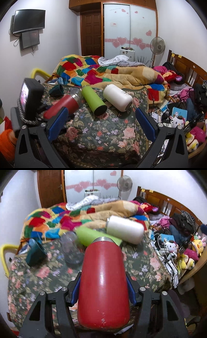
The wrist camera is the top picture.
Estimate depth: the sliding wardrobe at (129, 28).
About 162.6 cm.

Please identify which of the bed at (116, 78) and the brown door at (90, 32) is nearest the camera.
I'd say the bed.

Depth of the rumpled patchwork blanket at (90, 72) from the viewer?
That's 82.1 cm.

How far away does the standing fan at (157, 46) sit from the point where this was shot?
125.6 cm, roughly.

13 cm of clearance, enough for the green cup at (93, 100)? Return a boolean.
True

